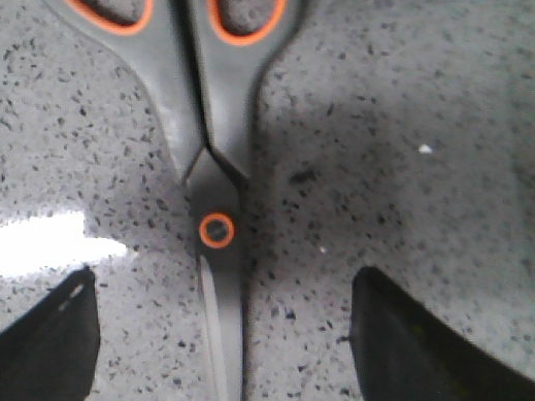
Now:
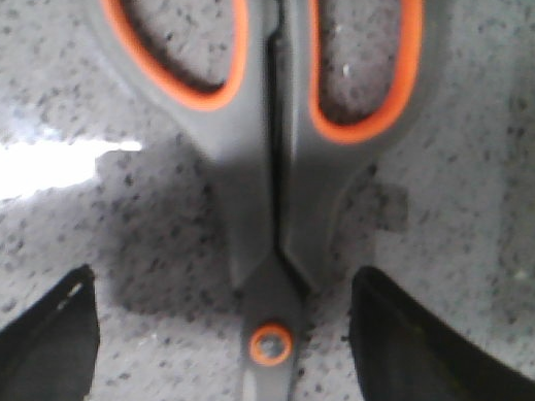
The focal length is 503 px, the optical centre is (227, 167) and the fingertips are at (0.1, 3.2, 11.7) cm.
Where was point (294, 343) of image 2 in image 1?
[236, 228]
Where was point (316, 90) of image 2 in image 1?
[215, 5]
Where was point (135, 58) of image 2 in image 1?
[68, 2]
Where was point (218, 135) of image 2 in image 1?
[142, 55]
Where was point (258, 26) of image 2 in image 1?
out of view
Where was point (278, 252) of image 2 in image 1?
[209, 148]
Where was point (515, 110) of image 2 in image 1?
[384, 8]
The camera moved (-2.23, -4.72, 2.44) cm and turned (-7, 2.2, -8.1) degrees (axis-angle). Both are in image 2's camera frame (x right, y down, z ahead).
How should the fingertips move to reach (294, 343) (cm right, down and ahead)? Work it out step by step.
Same point in image 1: (236, 228)
Lens distortion: small
Corrected for the turn = (236, 228) rotated by (7, -2.2, 8.1) degrees = (212, 166)
Disparity in y = 166 - 343 = -177 px
Pixels from centre = 166 - 167 = -1 px
Depth = (focal length * move down - pixels from centre * move ahead) / disparity = (503 * (-4.72) - (-1) * 2.44) / (-177) = (-2374.16 - (-2.44)) / (-177) = -2371.72 / (-177) = 13.4 cm
Right of the camera = (x - centre x) * depth / focal length = (294 - 227) * 13.4 / 503 = 1.8 cm
Down from the camera = (y - centre y) * depth / focal length = (343 - 167) * 13.4 / 503 = 4.7 cm
From the fingertips = (right, down, depth) - fingertips = (1.8, 4.7, 13.4) - (0.1, 3.2, 11.7) = (1.7, 1.5, 1.7) cm
Would closing now pinch that exact spot? no
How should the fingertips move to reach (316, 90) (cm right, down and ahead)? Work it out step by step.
Same point in image 1: (215, 5)
Lens distortion: small
Corrected for the turn = (215, 5) rotated by (7, -2.2, 8.1) degrees = (223, -67)
Disparity in y = -67 - 90 = -157 px
Pixels from centre = -67 - 167 = -234 px
Depth = (focal length * move down - pixels from centre * move ahead) / disparity = (503 * (-4.72) - (-234) * 2.44) / (-157) = (-2374.16 - (-570.96)) / (-157) = -1803.2 / (-157) = 11.5 cm
Right of the camera = (x - centre x) * depth / focal length = (316 - 227) * 11.5 / 503 = 2.0 cm
Down from the camera = (y - centre y) * depth / focal length = (90 - 167) * 11.5 / 503 = -1.8 cm
From the fingertips = (right, down, depth) - fingertips = (2.0, -1.8, 11.5) - (0.1, 3.2, 11.7) = (1.9, -5.0, -0.2) cm
Would closing now pinch that exact spot? no
